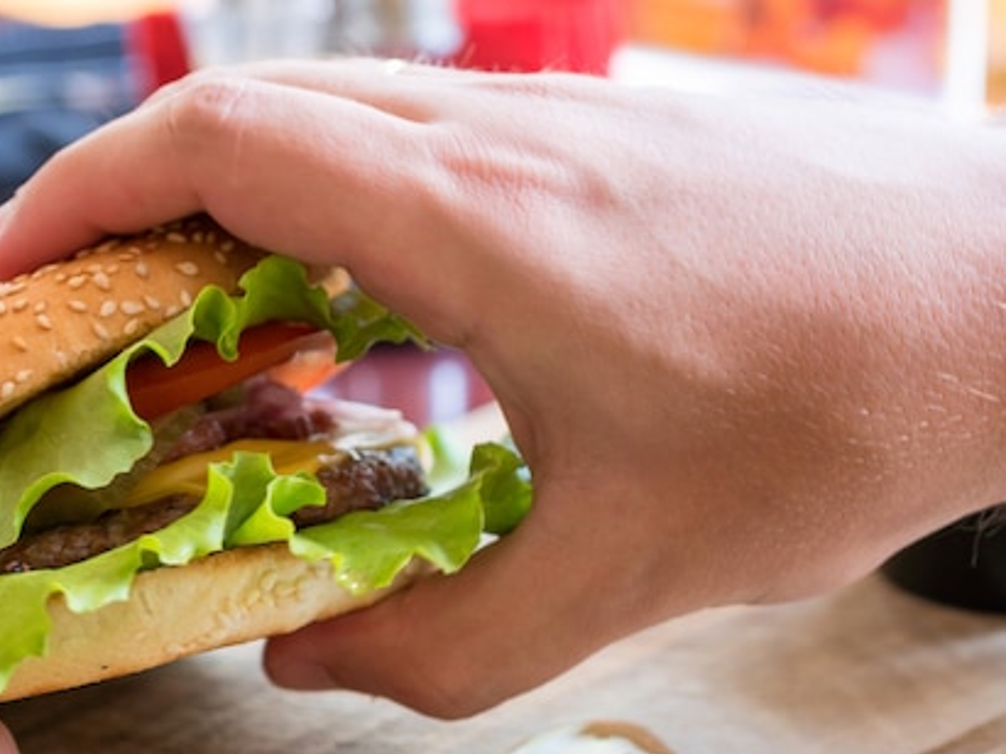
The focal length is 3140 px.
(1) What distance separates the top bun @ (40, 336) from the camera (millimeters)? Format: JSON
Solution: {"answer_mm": 575}
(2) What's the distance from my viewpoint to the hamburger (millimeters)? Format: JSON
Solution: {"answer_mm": 598}
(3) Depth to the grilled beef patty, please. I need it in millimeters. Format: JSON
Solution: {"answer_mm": 584}
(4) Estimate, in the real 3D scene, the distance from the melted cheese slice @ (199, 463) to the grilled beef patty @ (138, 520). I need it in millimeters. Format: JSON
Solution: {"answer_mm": 17}
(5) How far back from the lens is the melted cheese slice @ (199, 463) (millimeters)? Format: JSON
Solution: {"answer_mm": 592}
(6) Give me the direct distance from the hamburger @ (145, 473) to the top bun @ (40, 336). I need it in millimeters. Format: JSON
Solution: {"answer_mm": 39}
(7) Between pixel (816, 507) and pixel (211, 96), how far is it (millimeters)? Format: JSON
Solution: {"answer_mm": 133}
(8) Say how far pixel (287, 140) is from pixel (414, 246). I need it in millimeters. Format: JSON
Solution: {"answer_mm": 30}
